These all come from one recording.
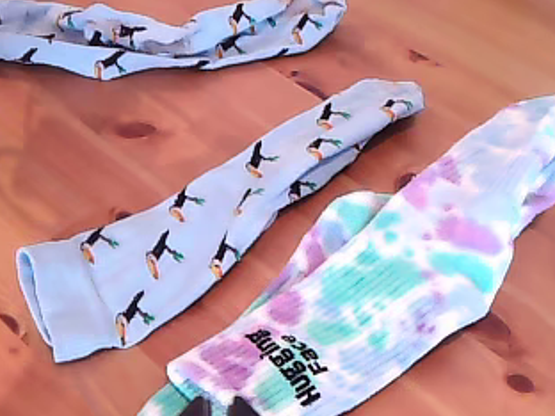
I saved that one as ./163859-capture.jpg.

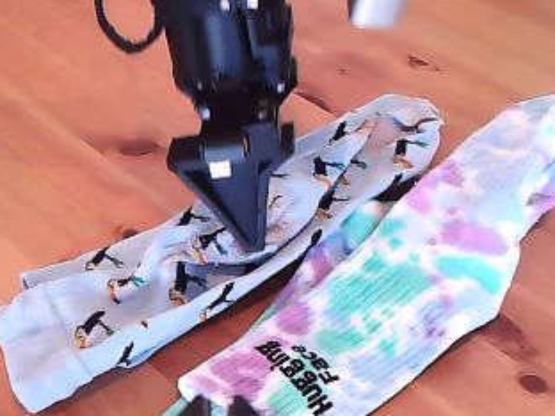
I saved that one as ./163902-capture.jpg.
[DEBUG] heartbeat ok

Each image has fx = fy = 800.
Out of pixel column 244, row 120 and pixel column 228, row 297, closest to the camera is pixel column 244, row 120.
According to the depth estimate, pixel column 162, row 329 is 430 mm from the camera.
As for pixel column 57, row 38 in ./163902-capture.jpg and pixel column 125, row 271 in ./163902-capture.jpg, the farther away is pixel column 57, row 38 in ./163902-capture.jpg.
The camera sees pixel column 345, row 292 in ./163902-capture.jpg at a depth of 451 mm.
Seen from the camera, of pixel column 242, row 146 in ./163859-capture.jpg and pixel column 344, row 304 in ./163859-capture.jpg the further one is pixel column 242, row 146 in ./163859-capture.jpg.
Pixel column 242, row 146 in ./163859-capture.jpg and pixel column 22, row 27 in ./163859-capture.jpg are 204 mm apart.
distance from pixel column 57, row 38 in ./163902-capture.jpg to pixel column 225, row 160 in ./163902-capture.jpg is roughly 322 mm
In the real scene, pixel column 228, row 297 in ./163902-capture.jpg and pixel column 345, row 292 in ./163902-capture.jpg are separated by 65 mm, point to point.
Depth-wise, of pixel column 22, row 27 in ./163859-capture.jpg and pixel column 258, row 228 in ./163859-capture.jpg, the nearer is pixel column 258, row 228 in ./163859-capture.jpg.
